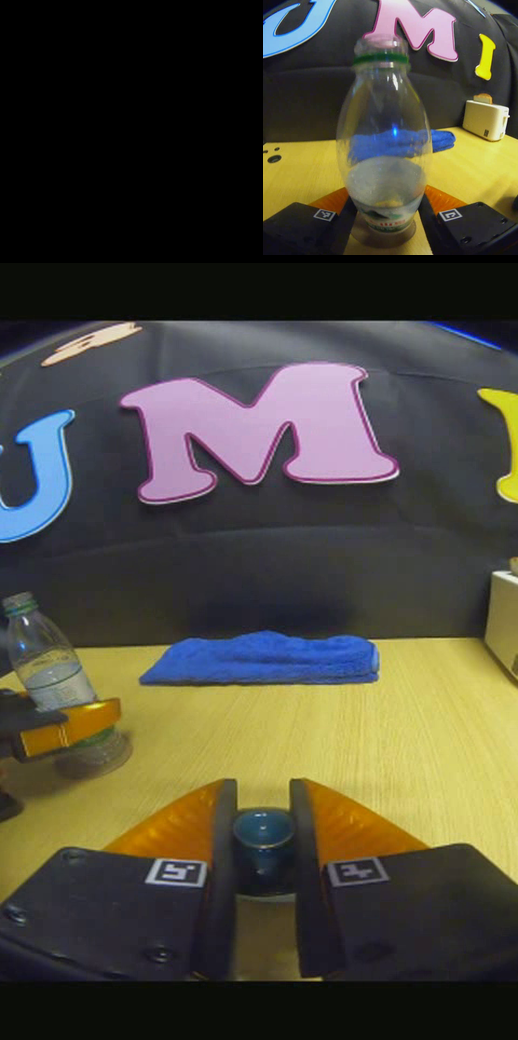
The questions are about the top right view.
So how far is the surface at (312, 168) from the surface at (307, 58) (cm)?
31.7 centimetres
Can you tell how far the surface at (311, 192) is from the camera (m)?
Maybe 0.180 metres.
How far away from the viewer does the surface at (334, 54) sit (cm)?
Maybe 24.3 centimetres.
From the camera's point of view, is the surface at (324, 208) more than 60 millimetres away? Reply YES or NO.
YES.
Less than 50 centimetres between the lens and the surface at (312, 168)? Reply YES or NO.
YES.
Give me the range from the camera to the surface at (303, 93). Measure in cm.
Its depth is about 27.1 centimetres.
